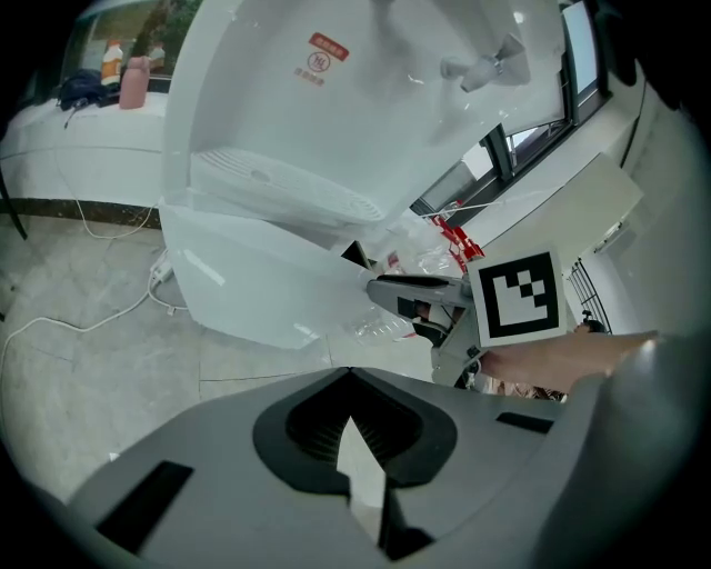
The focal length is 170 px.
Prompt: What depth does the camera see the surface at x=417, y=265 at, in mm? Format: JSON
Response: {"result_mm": 505}

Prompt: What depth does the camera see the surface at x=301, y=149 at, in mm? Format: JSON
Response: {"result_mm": 144}

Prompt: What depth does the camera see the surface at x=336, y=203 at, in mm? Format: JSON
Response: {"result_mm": 173}

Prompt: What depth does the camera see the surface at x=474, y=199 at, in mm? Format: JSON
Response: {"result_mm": 1044}

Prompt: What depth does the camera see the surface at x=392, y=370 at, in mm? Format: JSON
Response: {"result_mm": 706}

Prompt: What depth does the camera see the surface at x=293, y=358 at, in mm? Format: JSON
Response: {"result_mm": 486}

